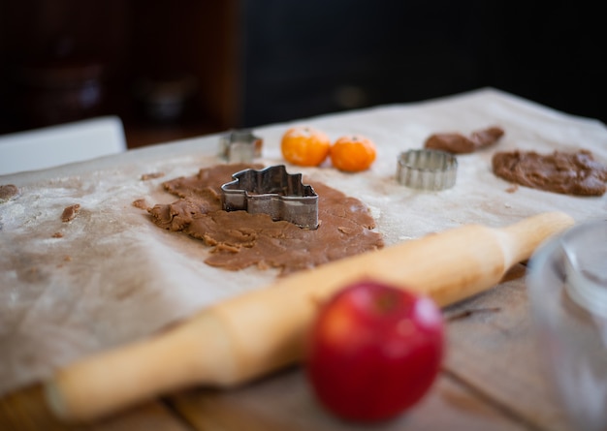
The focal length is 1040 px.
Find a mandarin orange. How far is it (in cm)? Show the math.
Pixel: (304, 146)
Opposite edges: (280, 143), (329, 148)
Size in the image = sqrt((329 - 280)**2 + (148 - 143)**2) = 49 px
Actual size ~ 4.6 cm
Depth = focal length * actual size / size in the image = 1040 * 4.6 / 49 = 97.6 cm
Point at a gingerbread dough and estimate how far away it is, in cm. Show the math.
Pixel: (261, 229)
Opposite edges: (148, 209), (383, 244)
Size in the image = sqrt((383 - 148)**2 + (244 - 209)**2) = 238 px
Actual size ~ 19.4 cm
Depth = focal length * actual size / size in the image = 1040 * 19.4 / 238 = 84.8 cm
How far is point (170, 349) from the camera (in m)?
0.668
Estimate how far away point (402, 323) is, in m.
0.636
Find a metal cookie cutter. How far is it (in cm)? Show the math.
Pixel: (272, 196)
Opposite edges: (222, 185), (317, 206)
Size in the image = sqrt((317 - 222)**2 + (206 - 185)**2) = 97 px
Actual size ~ 8.2 cm
Depth = focal length * actual size / size in the image = 1040 * 8.2 / 97 = 87.9 cm
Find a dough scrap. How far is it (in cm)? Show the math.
Pixel: (463, 141)
Opposite edges: (424, 145), (503, 134)
Size in the image = sqrt((503 - 424)**2 + (145 - 134)**2) = 80 px
Actual size ~ 8.0 cm
Depth = focal length * actual size / size in the image = 1040 * 8.0 / 80 = 104.0 cm
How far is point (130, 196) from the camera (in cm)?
90.6
